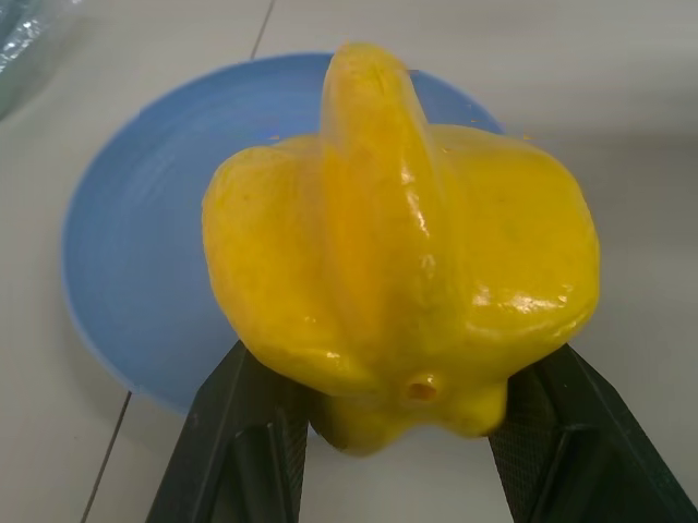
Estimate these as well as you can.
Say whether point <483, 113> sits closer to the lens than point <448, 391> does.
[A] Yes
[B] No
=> B
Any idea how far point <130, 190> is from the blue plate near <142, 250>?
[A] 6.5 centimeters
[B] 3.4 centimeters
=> B
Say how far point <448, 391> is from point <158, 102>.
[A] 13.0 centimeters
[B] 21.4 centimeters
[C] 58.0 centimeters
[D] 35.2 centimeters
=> B
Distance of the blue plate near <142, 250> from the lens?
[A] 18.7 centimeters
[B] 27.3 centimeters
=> A
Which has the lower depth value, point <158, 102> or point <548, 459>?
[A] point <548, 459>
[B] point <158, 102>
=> A
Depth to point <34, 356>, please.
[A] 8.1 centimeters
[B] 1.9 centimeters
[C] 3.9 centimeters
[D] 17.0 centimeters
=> D
